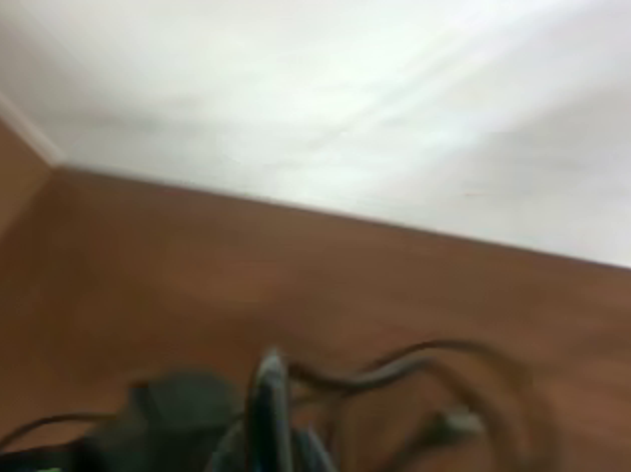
From where the picture was taken, pixel (391, 443) is about 55.5cm away.
Along the camera's viewing axis, pixel (105, 31) is 67.7cm out.
From the viewpoint of this photo, pixel (329, 247) is 73.0cm away.
Looking through the camera, pixel (373, 329) is about 63.5cm away.
